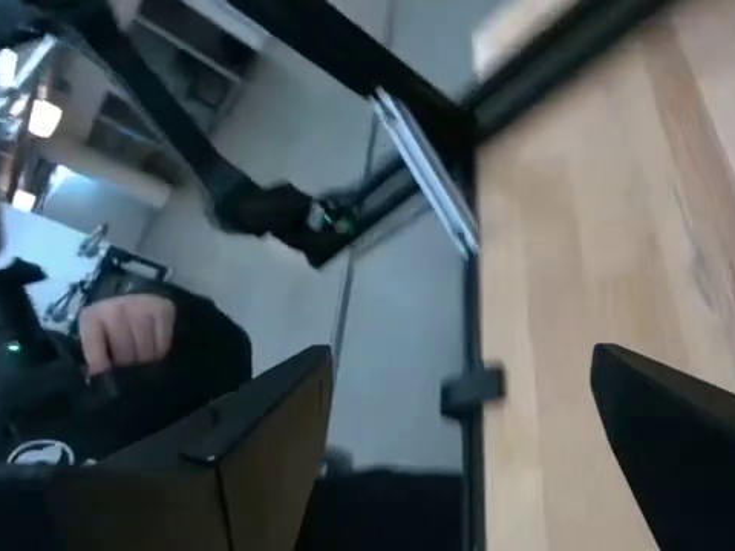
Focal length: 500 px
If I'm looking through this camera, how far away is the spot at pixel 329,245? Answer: 23.8 in
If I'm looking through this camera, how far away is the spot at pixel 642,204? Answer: 10.9 in
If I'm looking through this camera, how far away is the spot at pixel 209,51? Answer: 208.8 in
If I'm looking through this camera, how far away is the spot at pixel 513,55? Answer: 16.1 in
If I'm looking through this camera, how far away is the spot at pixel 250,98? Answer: 213.9 in
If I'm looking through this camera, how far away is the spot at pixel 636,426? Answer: 3.3 in
